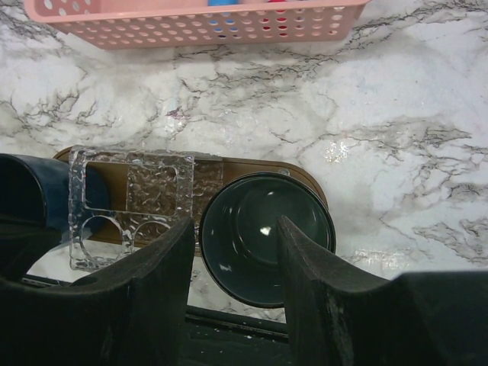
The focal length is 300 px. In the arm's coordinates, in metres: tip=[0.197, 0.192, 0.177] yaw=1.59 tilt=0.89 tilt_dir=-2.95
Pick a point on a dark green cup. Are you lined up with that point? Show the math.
Dark green cup: at (239, 217)
Spot straight below the gripper: (274, 204)
Offset right in the picture ~ -0.018 m
Offset up in the picture ~ -0.006 m
Picture right, in the arm's axes = (cos(yaw), sin(yaw)) = (cos(1.59), sin(1.59)) = (-0.019, 1.000)
Picture up, in the arm's axes = (-sin(yaw), cos(yaw)) = (-1.000, -0.019)
Move = offset right * picture right + offset up * picture up = -0.018 * (-0.019, 1.000) + (-0.006) * (-1.000, -0.019) = (0.006, -0.018) m
Target = tip + move = (0.197, 0.192) + (0.006, -0.018) = (0.203, 0.174) m
Distance to move = sqrt(0.006**2 + (-0.018)**2) = 0.019 m
Lined up (within 0.02 m)? 0.019 < 0.02, so yes
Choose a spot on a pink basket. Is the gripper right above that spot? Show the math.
Pink basket: at (112, 24)
Spot straight below the gripper: (274, 204)
Offset right in the picture ~ -0.129 m
Offset up in the picture ~ 0.162 m
Picture right, in the arm's axes = (cos(yaw), sin(yaw)) = (cos(1.59), sin(1.59)) = (-0.019, 1.000)
Picture up, in the arm's axes = (-sin(yaw), cos(yaw)) = (-1.000, -0.019)
Move = offset right * picture right + offset up * picture up = -0.129 * (-0.019, 1.000) + 0.162 * (-1.000, -0.019) = (-0.160, -0.132) m
Target = tip + move = (0.197, 0.192) + (-0.160, -0.132) = (0.037, 0.060) m
Distance to move = sqrt((-0.160)**2 + (-0.132)**2) = 0.207 m
Lined up (within 0.02 m)? 0.207 >= 0.02, so no
